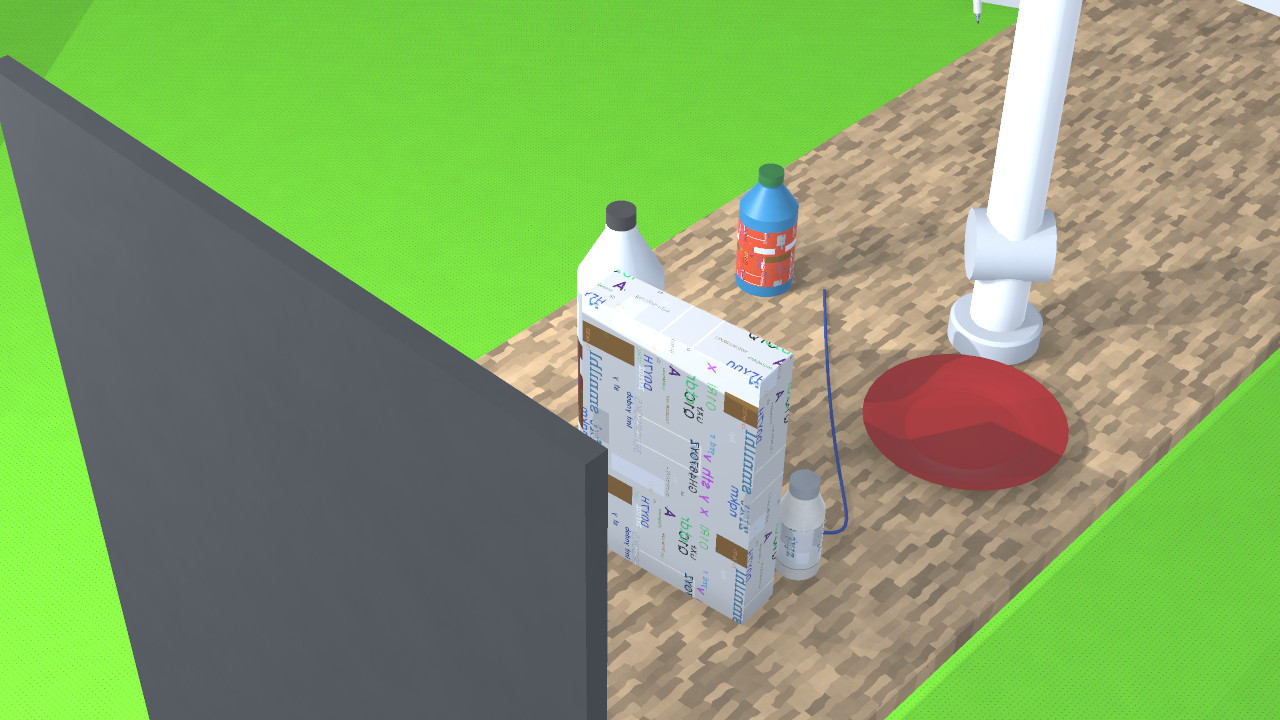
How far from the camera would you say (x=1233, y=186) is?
236.2 centimetres

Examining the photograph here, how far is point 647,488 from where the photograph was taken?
1748mm

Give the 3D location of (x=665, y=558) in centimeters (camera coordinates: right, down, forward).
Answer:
(2.5, 19.6, 178.9)

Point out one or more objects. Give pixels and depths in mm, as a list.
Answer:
- box (687, 440): 1671 mm
- bottle (800, 527): 1766 mm

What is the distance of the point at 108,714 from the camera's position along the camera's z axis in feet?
9.207

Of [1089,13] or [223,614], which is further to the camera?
[1089,13]

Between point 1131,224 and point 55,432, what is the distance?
1989 mm

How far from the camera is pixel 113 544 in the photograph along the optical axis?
1.760 m

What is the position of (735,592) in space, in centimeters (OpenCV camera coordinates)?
(9.2, 22.4, 174.5)

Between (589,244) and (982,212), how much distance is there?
183.0 cm

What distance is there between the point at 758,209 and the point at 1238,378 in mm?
585

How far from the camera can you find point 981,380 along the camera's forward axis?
2039 millimetres

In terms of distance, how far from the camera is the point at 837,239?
226.0cm

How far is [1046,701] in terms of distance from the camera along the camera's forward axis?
285.2 cm

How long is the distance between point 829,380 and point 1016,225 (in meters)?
0.270

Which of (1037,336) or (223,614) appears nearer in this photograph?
(223,614)

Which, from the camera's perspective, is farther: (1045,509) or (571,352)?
(571,352)

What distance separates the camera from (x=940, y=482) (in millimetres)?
1899
